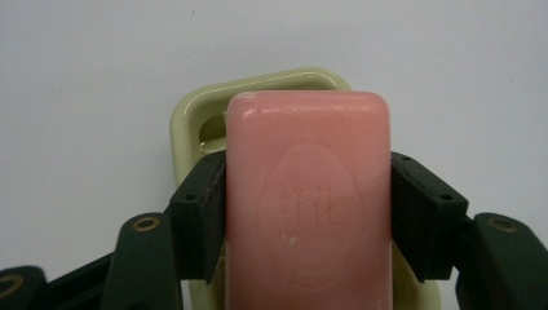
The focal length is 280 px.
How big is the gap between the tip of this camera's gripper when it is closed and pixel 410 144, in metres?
0.079

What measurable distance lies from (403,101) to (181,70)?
13.5 cm

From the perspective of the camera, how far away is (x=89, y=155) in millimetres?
148

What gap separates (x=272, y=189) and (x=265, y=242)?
0.58 inches

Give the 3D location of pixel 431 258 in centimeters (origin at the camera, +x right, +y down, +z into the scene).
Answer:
(4.0, 2.6, 7.0)

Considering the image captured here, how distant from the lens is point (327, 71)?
13.3 centimetres

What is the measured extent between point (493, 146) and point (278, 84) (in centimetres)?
12.5

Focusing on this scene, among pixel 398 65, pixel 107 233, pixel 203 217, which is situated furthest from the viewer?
pixel 398 65

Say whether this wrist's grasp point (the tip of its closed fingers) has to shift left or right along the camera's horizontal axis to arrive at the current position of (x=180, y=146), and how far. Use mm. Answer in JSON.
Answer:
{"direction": "left", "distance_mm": 49}

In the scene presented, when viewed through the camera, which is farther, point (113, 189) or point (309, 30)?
point (309, 30)

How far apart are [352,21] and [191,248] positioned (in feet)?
0.595

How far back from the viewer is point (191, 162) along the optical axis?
0.379 ft

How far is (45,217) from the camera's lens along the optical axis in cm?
13.5

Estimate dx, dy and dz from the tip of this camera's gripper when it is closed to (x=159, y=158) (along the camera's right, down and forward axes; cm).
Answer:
(-7.0, -0.6, 3.4)

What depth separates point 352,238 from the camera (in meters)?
0.078

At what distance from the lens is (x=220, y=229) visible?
81mm

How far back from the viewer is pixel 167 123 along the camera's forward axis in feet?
0.513

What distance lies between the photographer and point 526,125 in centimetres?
16.1

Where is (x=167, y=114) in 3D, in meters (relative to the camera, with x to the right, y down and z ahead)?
(-0.060, -0.023, 0.158)

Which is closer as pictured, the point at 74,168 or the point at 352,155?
the point at 352,155

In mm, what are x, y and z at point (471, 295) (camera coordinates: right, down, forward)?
(46, 32, 64)

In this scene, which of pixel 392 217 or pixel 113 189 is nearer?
pixel 392 217

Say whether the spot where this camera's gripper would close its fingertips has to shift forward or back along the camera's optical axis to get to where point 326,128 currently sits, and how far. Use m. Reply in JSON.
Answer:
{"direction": "back", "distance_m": 0.033}

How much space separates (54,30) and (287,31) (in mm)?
151

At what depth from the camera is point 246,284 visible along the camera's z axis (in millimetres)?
77

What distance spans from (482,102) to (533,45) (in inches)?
2.53

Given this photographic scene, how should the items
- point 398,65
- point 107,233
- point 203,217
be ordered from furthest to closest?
1. point 398,65
2. point 107,233
3. point 203,217
